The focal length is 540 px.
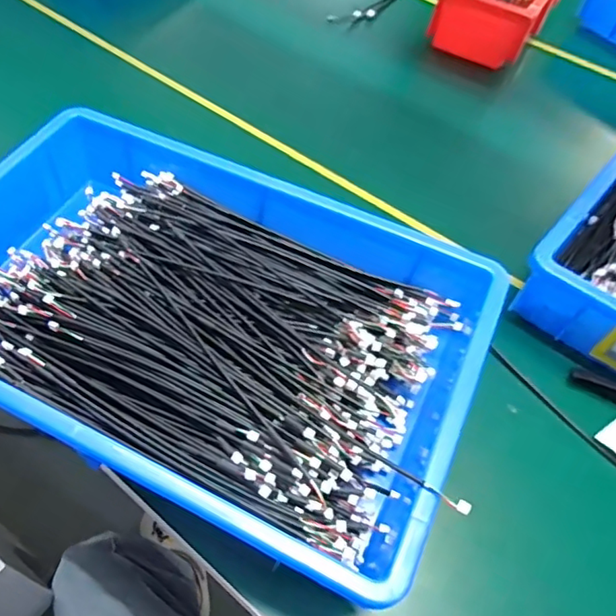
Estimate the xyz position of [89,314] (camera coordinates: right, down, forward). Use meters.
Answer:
(-0.175, 0.006, 0.404)

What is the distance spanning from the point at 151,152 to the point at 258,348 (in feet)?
0.803

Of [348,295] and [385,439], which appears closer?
[385,439]

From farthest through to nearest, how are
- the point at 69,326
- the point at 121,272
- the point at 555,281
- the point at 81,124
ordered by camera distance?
1. the point at 81,124
2. the point at 555,281
3. the point at 121,272
4. the point at 69,326

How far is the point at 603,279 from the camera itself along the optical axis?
1.709ft

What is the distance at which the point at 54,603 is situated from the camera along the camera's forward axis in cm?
55.2

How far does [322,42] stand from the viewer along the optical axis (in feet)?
2.915

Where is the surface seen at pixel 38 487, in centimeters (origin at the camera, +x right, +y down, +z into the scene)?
(-63.4, 42.0, 113.4)

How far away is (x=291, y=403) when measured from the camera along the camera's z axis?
39.0cm

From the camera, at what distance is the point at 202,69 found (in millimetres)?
971

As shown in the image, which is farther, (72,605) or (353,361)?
(72,605)

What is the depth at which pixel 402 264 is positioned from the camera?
0.496 meters

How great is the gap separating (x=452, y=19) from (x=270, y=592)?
741mm

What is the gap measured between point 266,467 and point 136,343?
0.456 feet

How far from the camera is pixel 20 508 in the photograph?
111.7 cm

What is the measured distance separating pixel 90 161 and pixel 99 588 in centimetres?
47.2

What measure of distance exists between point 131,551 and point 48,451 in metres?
0.650

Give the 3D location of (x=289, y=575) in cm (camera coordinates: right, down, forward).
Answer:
(-1.5, 18.5, 35.1)

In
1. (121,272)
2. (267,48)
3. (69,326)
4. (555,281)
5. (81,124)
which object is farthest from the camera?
(267,48)

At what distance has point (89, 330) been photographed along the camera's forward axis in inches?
15.46

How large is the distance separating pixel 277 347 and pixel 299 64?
674 mm

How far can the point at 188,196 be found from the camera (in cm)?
50.9

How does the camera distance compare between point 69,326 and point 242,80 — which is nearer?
point 69,326
